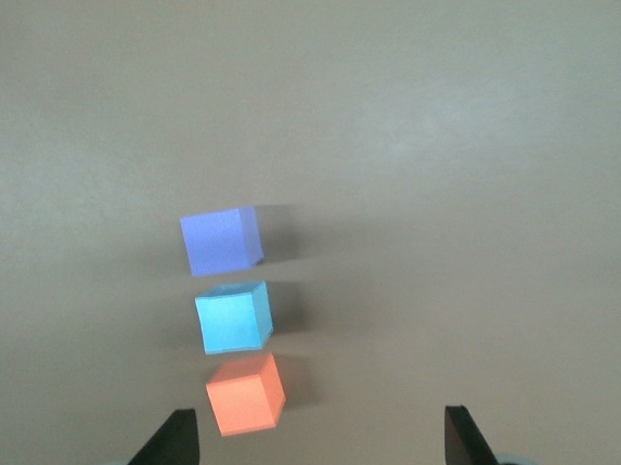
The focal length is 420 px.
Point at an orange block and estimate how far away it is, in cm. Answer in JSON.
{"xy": [244, 390], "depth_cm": 44.9}
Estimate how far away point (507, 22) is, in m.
0.417
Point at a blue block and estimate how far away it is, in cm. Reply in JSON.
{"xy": [222, 239], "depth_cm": 41.2}
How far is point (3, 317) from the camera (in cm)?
50.8
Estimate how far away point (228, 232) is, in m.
0.410
